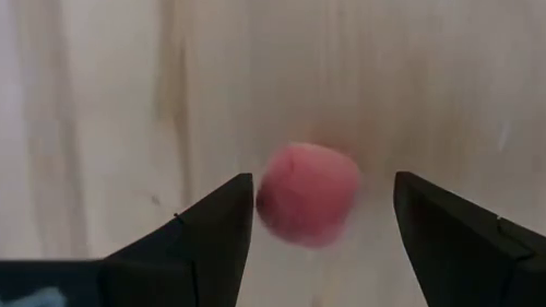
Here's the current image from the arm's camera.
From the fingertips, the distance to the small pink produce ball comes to 0.004 m.
